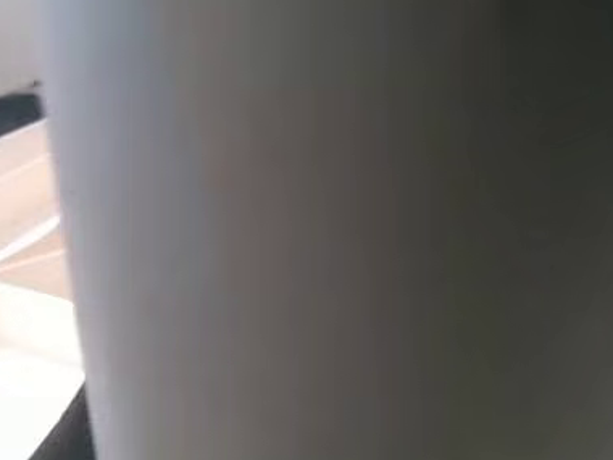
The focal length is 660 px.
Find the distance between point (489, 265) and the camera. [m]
0.044 m
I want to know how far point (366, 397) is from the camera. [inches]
1.9 in
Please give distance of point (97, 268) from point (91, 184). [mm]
7 mm
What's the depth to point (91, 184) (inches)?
1.9 in
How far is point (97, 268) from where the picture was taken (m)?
0.050 m
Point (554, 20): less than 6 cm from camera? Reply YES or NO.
YES
